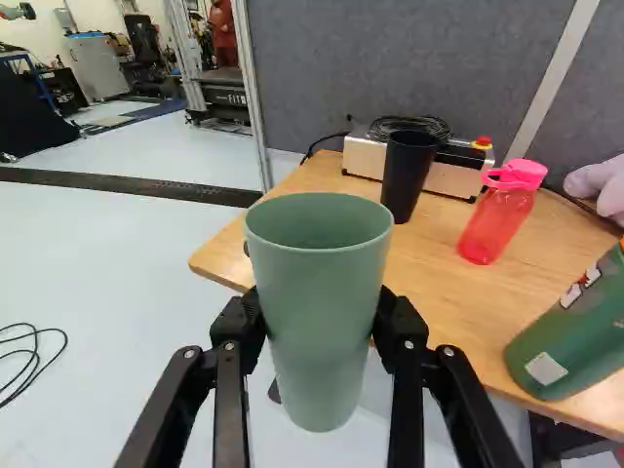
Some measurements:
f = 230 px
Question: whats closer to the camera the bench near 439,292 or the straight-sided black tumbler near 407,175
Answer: the bench

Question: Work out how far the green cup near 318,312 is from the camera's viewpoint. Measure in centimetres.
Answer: 11.2cm

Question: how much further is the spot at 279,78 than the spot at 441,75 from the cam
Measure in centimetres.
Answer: 17.1cm

